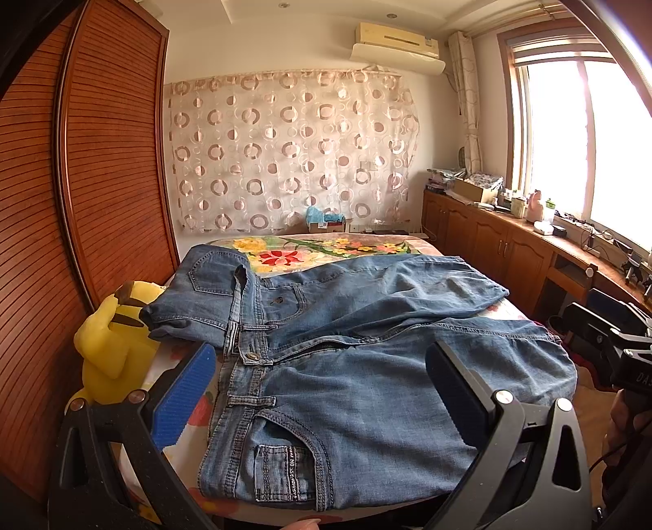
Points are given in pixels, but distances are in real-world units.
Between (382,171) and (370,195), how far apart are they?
24.6cm

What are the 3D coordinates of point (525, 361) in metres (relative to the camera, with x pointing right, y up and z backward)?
(0.320, -0.135, -0.279)

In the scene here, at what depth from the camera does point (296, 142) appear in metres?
1.912

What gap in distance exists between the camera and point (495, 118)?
1.427 metres

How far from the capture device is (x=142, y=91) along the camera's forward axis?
0.703 metres

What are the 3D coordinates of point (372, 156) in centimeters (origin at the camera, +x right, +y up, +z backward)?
(45.3, 102.4, -200.5)

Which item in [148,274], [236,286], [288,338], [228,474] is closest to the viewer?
[228,474]

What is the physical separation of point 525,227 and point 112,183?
2.099 meters

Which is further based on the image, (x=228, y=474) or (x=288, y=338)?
(x=288, y=338)

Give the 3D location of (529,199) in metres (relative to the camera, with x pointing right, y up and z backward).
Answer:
(1.444, 0.512, -1.245)

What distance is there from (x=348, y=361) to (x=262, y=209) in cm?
201.9

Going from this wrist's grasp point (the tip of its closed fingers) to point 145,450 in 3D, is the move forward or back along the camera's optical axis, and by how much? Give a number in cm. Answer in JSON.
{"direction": "back", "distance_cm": 9.0}

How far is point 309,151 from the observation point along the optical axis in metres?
1.960

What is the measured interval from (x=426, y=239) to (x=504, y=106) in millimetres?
1470

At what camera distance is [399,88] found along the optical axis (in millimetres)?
1736

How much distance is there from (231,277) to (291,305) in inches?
4.83

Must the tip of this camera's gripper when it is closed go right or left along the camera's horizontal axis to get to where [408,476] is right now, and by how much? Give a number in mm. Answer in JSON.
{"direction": "right", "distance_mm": 82}

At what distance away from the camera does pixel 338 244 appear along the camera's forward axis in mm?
1470

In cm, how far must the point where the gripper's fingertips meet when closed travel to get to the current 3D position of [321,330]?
23.3

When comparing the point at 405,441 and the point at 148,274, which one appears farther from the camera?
the point at 148,274

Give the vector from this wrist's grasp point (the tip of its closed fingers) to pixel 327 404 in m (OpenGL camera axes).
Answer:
(0.008, -0.103, -0.112)

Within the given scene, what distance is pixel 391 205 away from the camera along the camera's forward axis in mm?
2206

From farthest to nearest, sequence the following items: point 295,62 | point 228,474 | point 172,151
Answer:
point 172,151 → point 295,62 → point 228,474

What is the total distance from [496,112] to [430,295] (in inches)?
82.46

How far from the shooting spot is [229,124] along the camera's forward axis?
175.0cm

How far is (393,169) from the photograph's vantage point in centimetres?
205.8

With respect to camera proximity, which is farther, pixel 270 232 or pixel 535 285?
pixel 270 232
